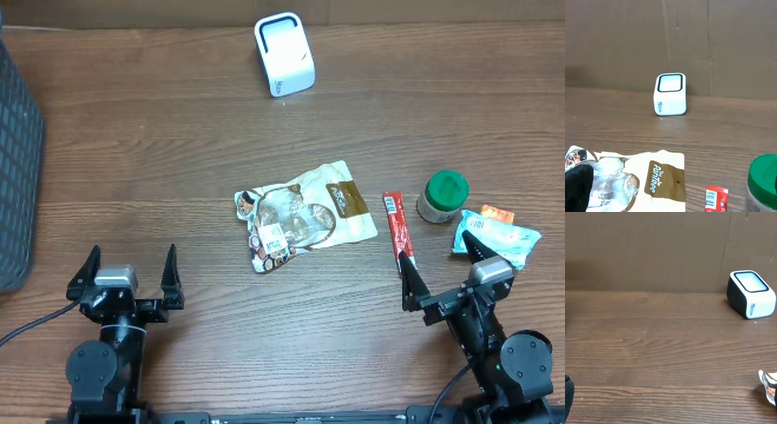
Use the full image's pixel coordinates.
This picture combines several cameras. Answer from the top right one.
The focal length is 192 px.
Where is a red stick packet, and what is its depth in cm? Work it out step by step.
Position in the image: (716, 199)
Endpoints: (706, 198), (727, 200)
Apparent size = √((727 − 706)² + (200 − 198)²) = 21 px
Real size ≈ 3.2 cm
Distance = focal length × real size / apparent size = 192 × 3.2 / 21 = 29.3 cm
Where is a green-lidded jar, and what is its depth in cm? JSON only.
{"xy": [763, 172], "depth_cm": 21.1}
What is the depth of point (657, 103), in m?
0.53
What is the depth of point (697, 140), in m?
0.43
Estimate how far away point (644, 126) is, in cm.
50.3
